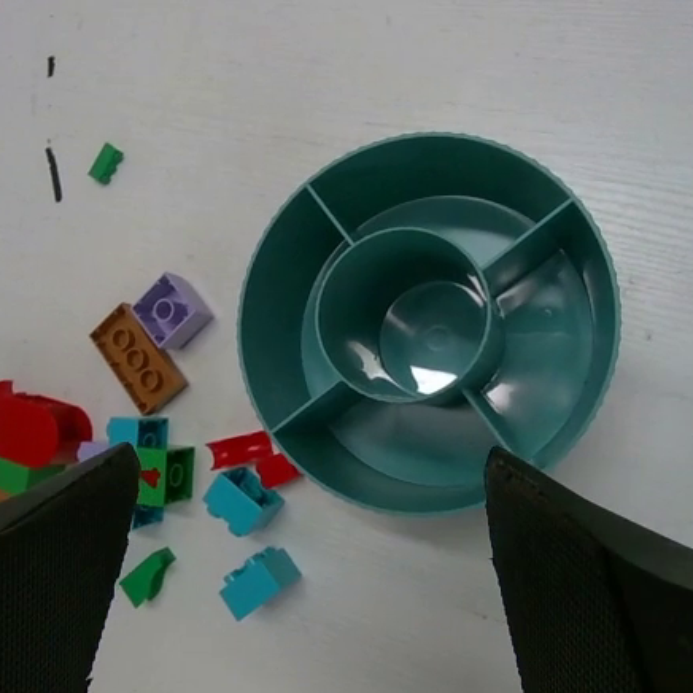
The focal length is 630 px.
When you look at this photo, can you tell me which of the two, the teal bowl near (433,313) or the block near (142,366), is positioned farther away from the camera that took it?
The block.
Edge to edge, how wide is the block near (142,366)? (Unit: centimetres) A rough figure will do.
3 cm.
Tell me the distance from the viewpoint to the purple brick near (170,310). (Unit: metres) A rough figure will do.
0.37 m.
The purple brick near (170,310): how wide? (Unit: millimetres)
38 mm.
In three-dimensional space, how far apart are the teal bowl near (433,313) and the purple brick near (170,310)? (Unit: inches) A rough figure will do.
6 in.
